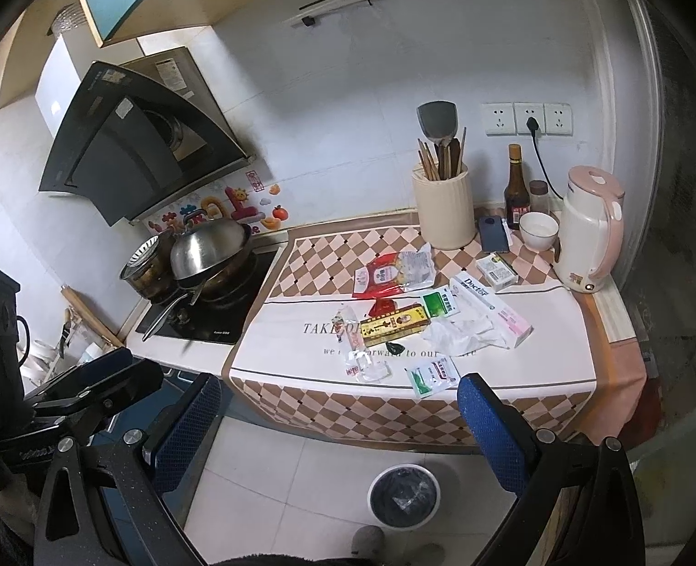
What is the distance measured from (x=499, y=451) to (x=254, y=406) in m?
0.810

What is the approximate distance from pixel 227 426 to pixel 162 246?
3.661 feet

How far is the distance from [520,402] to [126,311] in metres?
1.519

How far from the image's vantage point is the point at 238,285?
83.8 cm

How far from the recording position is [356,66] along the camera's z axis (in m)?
0.561

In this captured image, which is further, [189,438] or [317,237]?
[317,237]

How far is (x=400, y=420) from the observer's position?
55.2 cm

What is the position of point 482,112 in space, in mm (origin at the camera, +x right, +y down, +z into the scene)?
(349, -445, 572)

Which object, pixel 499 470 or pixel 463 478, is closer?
pixel 499 470

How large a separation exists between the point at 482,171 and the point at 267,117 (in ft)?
2.121

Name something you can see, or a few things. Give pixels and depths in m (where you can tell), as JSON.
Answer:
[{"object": "lidded wok", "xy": [210, 253], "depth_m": 0.752}, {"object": "yellow box", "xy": [395, 326], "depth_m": 0.593}, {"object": "black liner", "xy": [405, 495], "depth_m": 0.871}, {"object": "clear wrapper", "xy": [358, 349]}, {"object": "white toothpaste box", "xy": [491, 311], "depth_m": 0.517}, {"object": "utensil holder", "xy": [444, 212], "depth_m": 0.655}]

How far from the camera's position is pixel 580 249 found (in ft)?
1.384

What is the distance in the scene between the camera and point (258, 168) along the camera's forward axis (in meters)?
0.859

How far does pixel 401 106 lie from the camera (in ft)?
2.048

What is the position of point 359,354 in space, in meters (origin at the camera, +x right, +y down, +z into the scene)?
(0.025, 0.152, 0.586)

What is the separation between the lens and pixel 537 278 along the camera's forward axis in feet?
1.813

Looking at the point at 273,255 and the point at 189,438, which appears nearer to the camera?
the point at 189,438

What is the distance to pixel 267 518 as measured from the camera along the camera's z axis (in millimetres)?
963
